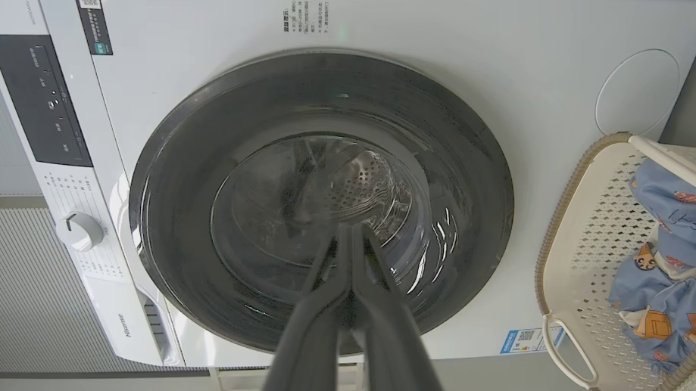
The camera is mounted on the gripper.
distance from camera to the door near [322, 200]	516 mm
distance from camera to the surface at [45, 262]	1371 mm
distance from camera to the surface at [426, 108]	371 mm
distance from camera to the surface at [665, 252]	444 mm
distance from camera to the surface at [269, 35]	359 mm
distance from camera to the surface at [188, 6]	338 mm
